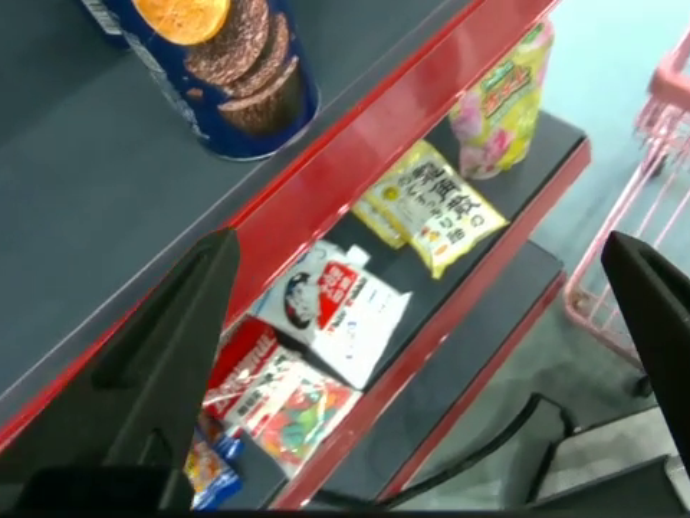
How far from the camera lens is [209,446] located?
57.7cm

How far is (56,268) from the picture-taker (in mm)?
236

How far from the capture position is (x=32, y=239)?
24.9cm

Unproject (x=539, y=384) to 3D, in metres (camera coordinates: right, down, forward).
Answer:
(0.427, 0.277, 0.995)

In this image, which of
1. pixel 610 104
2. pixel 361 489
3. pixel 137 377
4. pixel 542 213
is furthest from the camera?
pixel 610 104

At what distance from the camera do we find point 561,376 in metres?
0.994

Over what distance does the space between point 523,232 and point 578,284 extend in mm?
435

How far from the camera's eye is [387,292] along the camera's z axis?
24.56 inches

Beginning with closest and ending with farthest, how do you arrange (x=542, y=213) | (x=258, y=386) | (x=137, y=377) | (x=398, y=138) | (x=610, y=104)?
(x=137, y=377) < (x=398, y=138) < (x=258, y=386) < (x=542, y=213) < (x=610, y=104)

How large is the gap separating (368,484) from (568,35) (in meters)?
1.398

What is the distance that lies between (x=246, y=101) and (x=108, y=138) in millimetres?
109

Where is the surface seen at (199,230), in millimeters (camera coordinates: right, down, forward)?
(-67, -13, 228)

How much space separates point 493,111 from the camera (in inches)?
23.95

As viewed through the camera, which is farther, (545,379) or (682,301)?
(545,379)

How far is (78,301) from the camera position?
22.3 cm

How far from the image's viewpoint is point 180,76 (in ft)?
0.640

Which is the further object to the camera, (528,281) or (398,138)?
(528,281)

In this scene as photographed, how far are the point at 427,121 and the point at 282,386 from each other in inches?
16.01

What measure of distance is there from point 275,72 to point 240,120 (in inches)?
1.00

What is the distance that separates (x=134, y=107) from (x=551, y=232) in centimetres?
107.8

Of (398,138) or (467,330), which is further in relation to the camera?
(467,330)

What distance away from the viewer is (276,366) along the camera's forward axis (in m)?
0.586

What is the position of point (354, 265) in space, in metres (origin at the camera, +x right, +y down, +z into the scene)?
(0.014, 0.010, 0.631)
